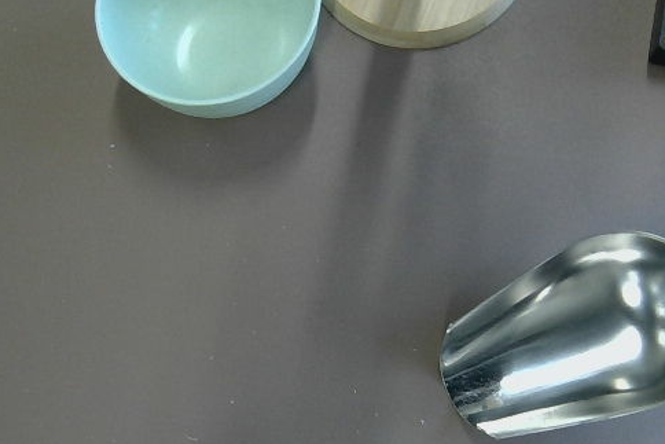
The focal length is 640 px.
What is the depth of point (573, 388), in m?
0.352
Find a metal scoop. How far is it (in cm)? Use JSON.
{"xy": [580, 338], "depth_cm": 35.2}
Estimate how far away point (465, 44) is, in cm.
41.7
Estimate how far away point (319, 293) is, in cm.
39.4
